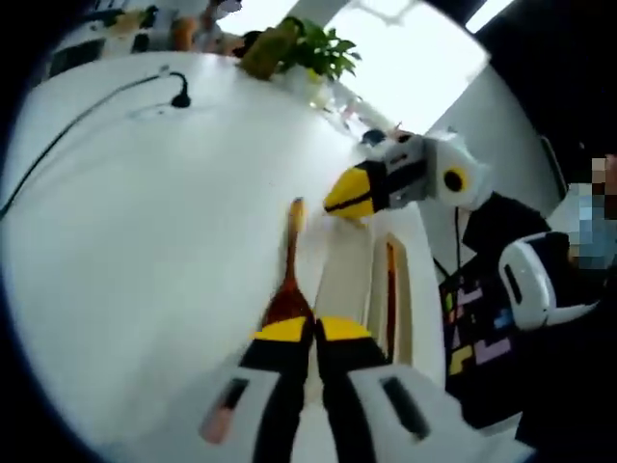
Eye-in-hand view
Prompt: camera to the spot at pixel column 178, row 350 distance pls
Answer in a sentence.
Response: From the lens, the spot at pixel column 178, row 350 is about 87 millimetres away.

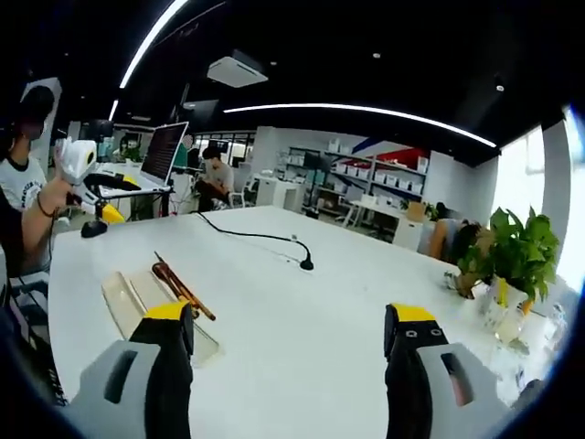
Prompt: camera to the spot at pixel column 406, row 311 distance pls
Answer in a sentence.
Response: From the lens, the spot at pixel column 406, row 311 is about 84 millimetres away.

